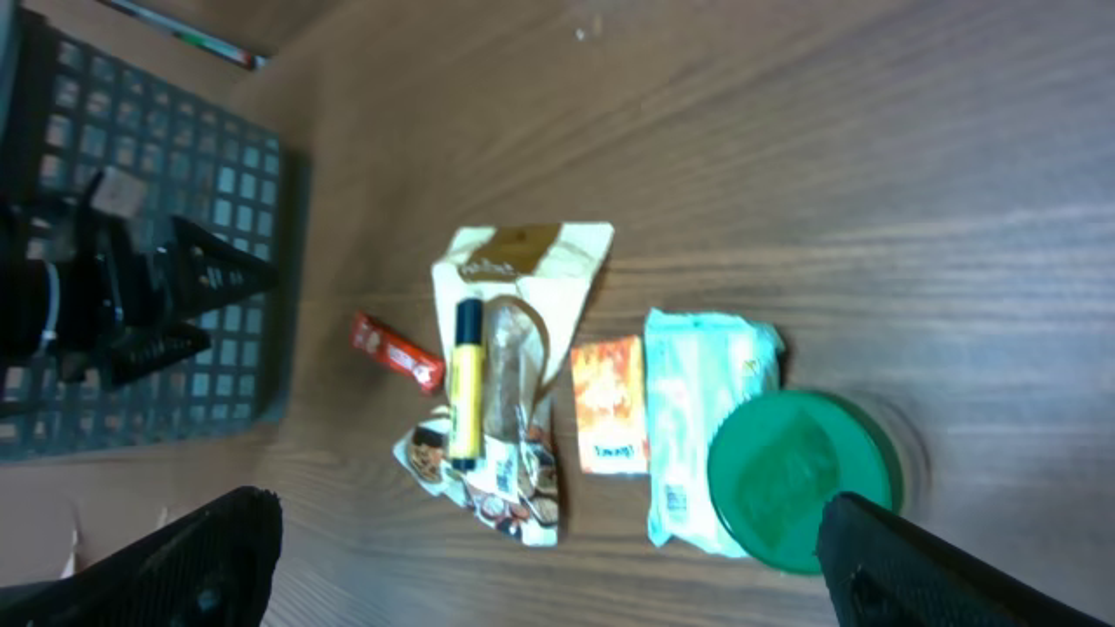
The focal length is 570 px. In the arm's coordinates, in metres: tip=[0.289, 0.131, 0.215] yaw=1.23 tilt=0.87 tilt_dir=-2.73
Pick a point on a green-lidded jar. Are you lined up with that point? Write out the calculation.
Green-lidded jar: pixel (807, 444)
Spot straight below the gripper: (802, 460)
Error right in the picture: about 0.002 m
Error up in the picture: about 0.006 m
Picture right, in the arm's axes = (cos(yaw), sin(yaw)) = (cos(1.23), sin(1.23)) = (0.334, 0.942)
Picture up, in the arm's axes = (-sin(yaw), cos(yaw)) = (-0.942, 0.334)
Move = error right * picture right + error up * picture up = 0.002 * (0.334, 0.942) + 0.006 * (-0.942, 0.334) = (-0.005, 0.004) m
New position = tip + move = (0.289, 0.131) + (-0.005, 0.004) = (0.284, 0.135) m
Length of the move = sqrt((-0.005)^2 + 0.004^2) = 0.006 m
Lined up (within 0.02 m)? 0.006 < 0.02, so yes
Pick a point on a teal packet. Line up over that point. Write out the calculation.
Teal packet: pixel (715, 350)
Spot straight below the gripper: (802, 460)
Error right in the picture: about -0.054 m
Error up in the picture: about 0.048 m
Picture right, in the arm's axes = (cos(yaw), sin(yaw)) = (cos(1.23), sin(1.23)) = (0.334, 0.942)
Picture up, in the arm's axes = (-sin(yaw), cos(yaw)) = (-0.942, 0.334)
Move = error right * picture right + error up * picture up = -0.054 * (0.334, 0.942) + 0.048 * (-0.942, 0.334) = (-0.063, -0.035) m
New position = tip + move = (0.289, 0.131) + (-0.063, -0.035) = (0.226, 0.096) m
Length of the move = sqrt((-0.063)^2 + (-0.035)^2) = 0.072 m
Lined up to begin with (within 0.02 m)? 0.072 >= 0.02, so no
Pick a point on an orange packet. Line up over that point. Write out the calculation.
Orange packet: pixel (610, 399)
Spot straight below the gripper: (802, 460)
Error right in the picture: about -0.123 m
Error up in the picture: about 0.023 m
Picture right, in the arm's axes = (cos(yaw), sin(yaw)) = (cos(1.23), sin(1.23)) = (0.334, 0.942)
Picture up, in the arm's axes = (-sin(yaw), cos(yaw)) = (-0.942, 0.334)
Move = error right * picture right + error up * picture up = -0.123 * (0.334, 0.942) + 0.023 * (-0.942, 0.334) = (-0.063, -0.108) m
New position = tip + move = (0.289, 0.131) + (-0.063, -0.108) = (0.226, 0.023) m
Length of the move = sqrt((-0.063)^2 + (-0.108)^2) = 0.125 m
Lined up to begin with (within 0.02 m)? 0.125 >= 0.02, so no
